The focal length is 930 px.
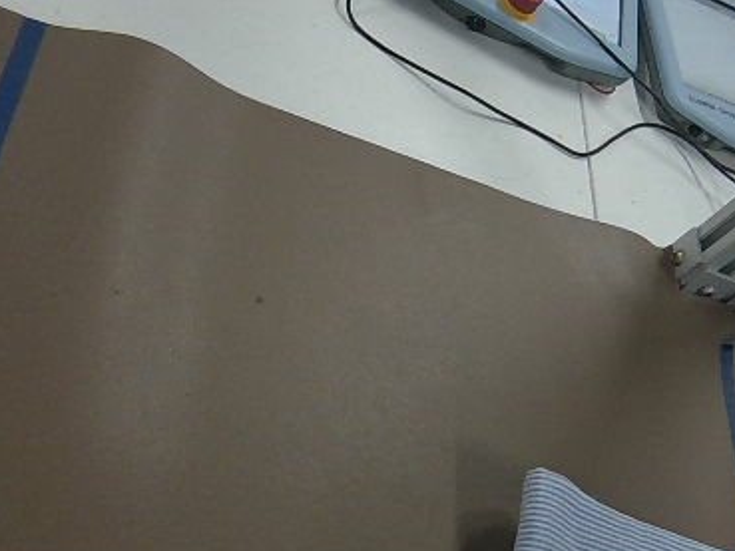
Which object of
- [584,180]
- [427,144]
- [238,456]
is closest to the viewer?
[238,456]

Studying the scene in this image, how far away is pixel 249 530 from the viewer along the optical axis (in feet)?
1.153

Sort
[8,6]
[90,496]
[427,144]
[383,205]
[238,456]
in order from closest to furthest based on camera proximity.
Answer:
[90,496] → [238,456] → [383,205] → [8,6] → [427,144]

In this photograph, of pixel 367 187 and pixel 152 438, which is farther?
pixel 367 187

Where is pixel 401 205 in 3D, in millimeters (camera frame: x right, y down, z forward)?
(18, -36, 476)

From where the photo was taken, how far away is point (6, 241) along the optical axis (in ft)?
1.221

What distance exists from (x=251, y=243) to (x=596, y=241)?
213 mm

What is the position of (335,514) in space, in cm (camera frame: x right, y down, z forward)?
(-1.3, 9.5, 36.9)

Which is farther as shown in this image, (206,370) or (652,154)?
(652,154)

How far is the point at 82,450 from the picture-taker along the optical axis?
34.1 cm

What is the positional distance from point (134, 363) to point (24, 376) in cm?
4.0

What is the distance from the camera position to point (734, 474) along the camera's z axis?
481 mm

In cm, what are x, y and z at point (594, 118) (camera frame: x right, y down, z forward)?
(19.5, -13.5, 78.6)

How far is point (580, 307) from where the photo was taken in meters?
0.495

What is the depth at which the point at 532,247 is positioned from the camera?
1.652ft

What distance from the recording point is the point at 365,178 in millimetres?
474

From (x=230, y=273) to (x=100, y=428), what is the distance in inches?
3.61

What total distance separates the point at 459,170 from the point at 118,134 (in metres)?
0.308

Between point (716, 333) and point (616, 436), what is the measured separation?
12.1 cm

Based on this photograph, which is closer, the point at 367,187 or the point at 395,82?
the point at 367,187

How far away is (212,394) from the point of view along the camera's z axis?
0.374 m

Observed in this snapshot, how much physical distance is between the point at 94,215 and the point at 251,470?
12.5cm

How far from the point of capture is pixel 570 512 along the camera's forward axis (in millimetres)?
403
